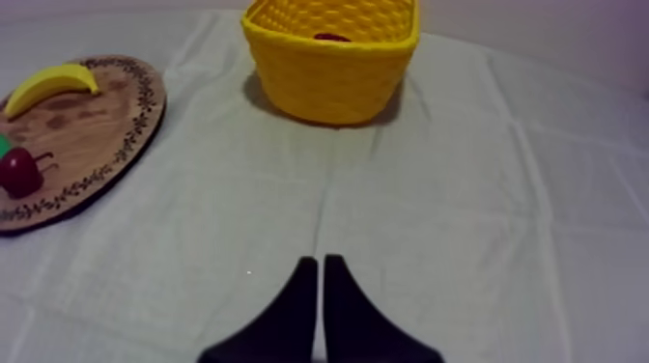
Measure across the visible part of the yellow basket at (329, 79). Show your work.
True span ~ 14.8 cm
Edge pixels: (256, 62), (408, 62)
Span in the image = 408 - 256 = 152 px
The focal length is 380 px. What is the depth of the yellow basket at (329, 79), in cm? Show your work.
Depth = focal length * true span / span in the image = 380 * 14.8 / 152 = 37.0 cm
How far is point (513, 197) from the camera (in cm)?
35.7
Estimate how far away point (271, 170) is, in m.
0.35
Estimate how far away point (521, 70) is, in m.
0.55
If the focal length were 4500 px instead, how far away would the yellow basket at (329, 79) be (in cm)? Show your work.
Depth = focal length * true span / span in the image = 4500 * 14.8 / 152 = 438.2 cm
